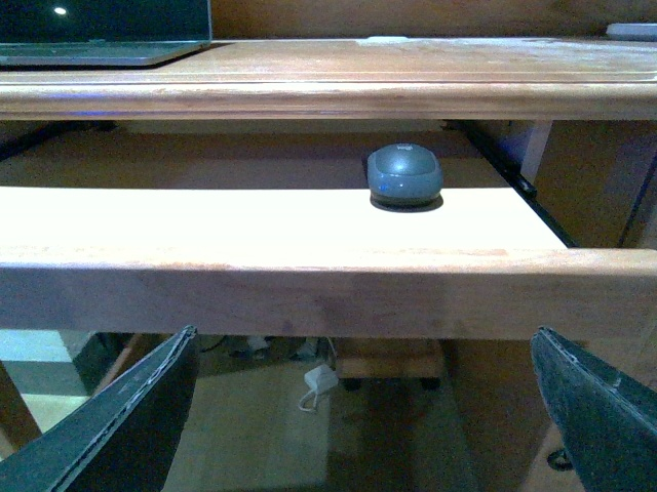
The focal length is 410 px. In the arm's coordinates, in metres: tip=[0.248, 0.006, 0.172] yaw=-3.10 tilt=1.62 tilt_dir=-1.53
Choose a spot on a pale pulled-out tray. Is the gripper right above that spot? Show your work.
Pale pulled-out tray: pixel (206, 219)
Where the gripper would land: below the image
Gap right in the image ≈ -0.096 m
Gap up in the image ≈ 0.190 m
Image right, in the arm's axes = (cos(yaw), sin(yaw)) = (cos(-3.10), sin(-3.10)) = (-0.999, -0.042)
Image up, in the arm's axes = (-sin(yaw), cos(yaw)) = (0.042, -0.999)
Move = gap right × image right + gap up × image up = -0.096 × (-0.999, -0.042) + 0.190 × (0.042, -0.999) = (0.104, -0.186) m
New position = tip + move = (0.248, 0.006) + (0.104, -0.186) = (0.352, -0.180) m
Distance to move = √(0.104² + (-0.186)²) = 0.213 m
Lined up (within 0.02 m)? 0.213 ≥ 0.02, so no
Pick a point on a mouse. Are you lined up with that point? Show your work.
Mouse: pixel (406, 174)
Where the gripper would land: below the image
Gap right in the image ≈ 0.045 m
Gap up in the image ≈ 0.202 m
Image right, in the arm's axes = (cos(yaw), sin(yaw)) = (cos(-3.10), sin(-3.10)) = (-0.999, -0.042)
Image up, in the arm's axes = (-sin(yaw), cos(yaw)) = (0.042, -0.999)
Move = gap right × image right + gap up × image up = 0.045 × (-0.999, -0.042) + 0.202 × (0.042, -0.999) = (-0.036, -0.204) m
New position = tip + move = (0.248, 0.006) + (-0.036, -0.204) = (0.212, -0.198) m
Distance to move = √((-0.036)² + (-0.204)²) = 0.207 m
Lined up (within 0.02 m)? 0.207 ≥ 0.02, so no
